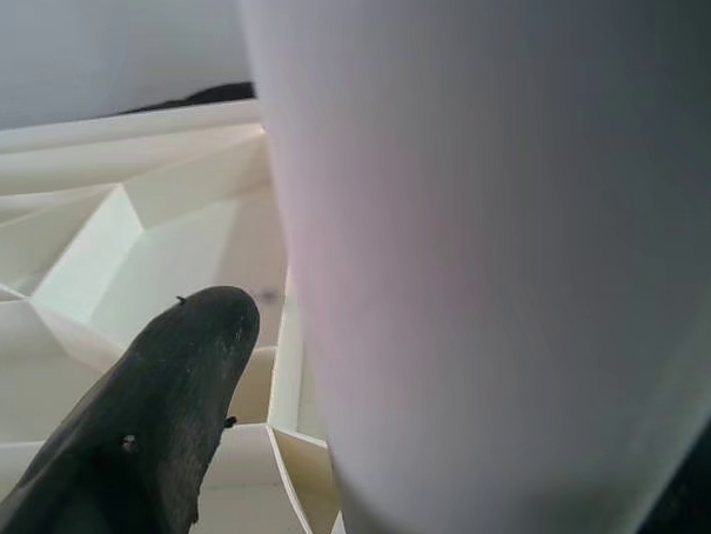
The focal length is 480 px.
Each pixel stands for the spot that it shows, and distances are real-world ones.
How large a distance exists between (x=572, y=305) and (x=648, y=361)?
10 millimetres

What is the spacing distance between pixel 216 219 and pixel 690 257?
0.25 m

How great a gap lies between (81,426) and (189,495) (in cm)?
1.8

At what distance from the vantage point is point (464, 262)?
45mm

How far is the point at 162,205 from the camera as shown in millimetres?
278

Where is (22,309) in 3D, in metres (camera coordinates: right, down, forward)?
(-0.144, 0.018, 0.204)

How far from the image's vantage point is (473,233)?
0.04 meters

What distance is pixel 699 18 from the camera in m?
0.04

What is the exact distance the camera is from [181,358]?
0.227ft

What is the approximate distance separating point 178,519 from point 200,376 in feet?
0.06

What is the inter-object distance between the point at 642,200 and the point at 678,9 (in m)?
0.01

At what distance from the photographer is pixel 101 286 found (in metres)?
0.23

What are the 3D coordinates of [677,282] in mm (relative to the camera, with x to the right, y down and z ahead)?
(30, 1, 44)

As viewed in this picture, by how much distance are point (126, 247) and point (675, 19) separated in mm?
259

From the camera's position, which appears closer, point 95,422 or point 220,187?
point 95,422

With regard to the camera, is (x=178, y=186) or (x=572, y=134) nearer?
(x=572, y=134)

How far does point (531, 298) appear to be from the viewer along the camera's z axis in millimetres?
43

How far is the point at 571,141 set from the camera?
0.04 m

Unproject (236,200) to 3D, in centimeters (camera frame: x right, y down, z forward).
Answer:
(-7.0, -3.9, 28.1)

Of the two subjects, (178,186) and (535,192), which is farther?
(178,186)

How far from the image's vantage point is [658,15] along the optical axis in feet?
0.13
